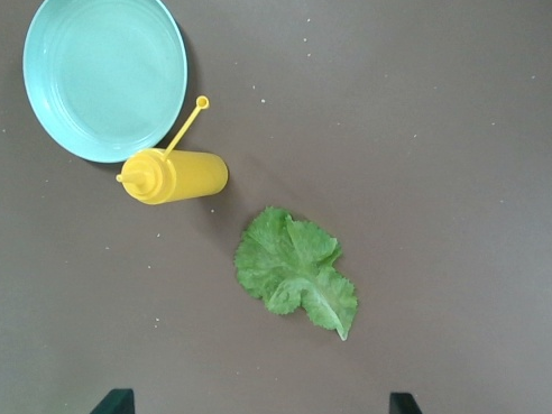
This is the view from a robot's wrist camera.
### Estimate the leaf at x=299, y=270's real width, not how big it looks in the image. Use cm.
14.2 cm.

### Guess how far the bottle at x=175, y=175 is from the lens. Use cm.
36.5 cm.

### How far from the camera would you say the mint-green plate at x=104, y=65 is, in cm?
49.5 cm.

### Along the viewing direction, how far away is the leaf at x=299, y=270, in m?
0.493 m.

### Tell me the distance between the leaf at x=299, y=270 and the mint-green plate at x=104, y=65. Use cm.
32.4 cm.

